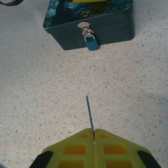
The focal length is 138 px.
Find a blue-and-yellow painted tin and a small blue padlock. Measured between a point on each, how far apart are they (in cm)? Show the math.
Blue-and-yellow painted tin: at (113, 24), depth ≈ 24.5 cm
Small blue padlock: at (92, 43), depth ≈ 28.2 cm
Difference across the image ≈ 4.4 cm
Depth difference = 28.2 - 24.5 = 3.7 cm
Straight-line distance = √(difference across the image² + depth difference²) = √(4.4² + 3.7²) = 5.7 cm
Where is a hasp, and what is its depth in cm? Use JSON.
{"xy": [84, 25], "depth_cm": 24.8}
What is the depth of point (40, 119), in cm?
27.4
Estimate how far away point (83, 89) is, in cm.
26.8
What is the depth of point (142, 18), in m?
0.289
